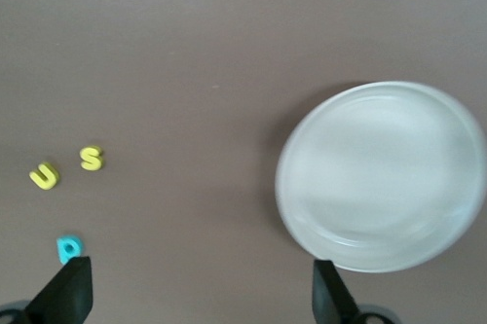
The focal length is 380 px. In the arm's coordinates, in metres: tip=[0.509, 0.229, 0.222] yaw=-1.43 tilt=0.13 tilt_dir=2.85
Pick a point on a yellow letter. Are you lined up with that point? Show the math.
Yellow letter: pixel (90, 154)
Spot straight below the gripper: (229, 138)
Offset right in the picture ~ -0.143 m
Offset up in the picture ~ -0.014 m
Picture right, in the arm's axes = (cos(yaw), sin(yaw)) = (cos(-1.43), sin(-1.43)) = (0.140, -0.990)
Picture up, in the arm's axes = (-sin(yaw), cos(yaw)) = (0.990, 0.140)
Move = offset right * picture right + offset up * picture up = -0.143 * (0.140, -0.990) + (-0.014) * (0.990, 0.140) = (-0.034, 0.140) m
New position = tip + move = (0.509, 0.229) + (-0.034, 0.140) = (0.475, 0.369) m
Distance to move = sqrt((-0.034)**2 + 0.140**2) = 0.144 m
Lined up (within 0.02 m)? 0.144 >= 0.02, so no
